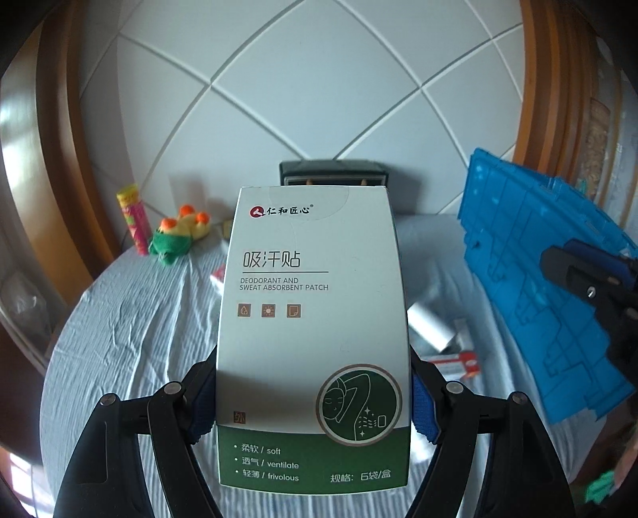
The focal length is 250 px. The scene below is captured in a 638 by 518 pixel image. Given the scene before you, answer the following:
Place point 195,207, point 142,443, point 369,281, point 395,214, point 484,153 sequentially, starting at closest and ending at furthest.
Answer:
point 369,281 → point 142,443 → point 484,153 → point 195,207 → point 395,214

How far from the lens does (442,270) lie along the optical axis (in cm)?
55.4

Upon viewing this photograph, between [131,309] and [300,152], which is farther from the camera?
[300,152]

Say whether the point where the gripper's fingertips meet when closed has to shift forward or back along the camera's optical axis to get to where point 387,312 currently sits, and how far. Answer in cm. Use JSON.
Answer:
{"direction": "back", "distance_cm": 4.0}

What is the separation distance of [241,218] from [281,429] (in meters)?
0.091

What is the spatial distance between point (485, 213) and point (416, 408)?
509mm

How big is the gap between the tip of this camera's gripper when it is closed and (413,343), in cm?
33.7

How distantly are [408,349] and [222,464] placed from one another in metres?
0.085

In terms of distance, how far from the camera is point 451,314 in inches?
17.58

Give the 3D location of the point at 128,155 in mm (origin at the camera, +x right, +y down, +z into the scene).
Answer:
(-564, -354, 524)

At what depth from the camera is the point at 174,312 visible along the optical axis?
0.452 meters

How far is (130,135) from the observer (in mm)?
487

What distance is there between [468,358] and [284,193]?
1.333 ft

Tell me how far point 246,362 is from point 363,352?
4.4 centimetres

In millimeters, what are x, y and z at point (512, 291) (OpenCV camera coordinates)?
(375, 37, 353)

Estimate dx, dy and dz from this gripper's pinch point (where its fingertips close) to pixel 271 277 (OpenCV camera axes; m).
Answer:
(-0.017, -0.033, -0.033)

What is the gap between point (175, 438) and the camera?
0.048m

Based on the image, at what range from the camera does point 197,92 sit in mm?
468

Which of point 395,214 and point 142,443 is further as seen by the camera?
point 395,214

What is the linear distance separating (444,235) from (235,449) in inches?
30.21

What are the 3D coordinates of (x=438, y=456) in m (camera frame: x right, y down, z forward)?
(0.032, 0.048, 0.045)

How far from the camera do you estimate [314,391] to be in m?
0.080

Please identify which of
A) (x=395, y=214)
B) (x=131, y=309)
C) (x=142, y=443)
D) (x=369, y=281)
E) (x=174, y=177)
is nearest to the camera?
(x=369, y=281)

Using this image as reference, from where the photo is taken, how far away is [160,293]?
49.1 centimetres

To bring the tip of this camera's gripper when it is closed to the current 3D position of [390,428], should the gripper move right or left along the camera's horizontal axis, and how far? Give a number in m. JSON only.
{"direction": "right", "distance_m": 0.028}

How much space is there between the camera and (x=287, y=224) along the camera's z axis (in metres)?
0.107

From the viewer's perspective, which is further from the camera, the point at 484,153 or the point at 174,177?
the point at 174,177
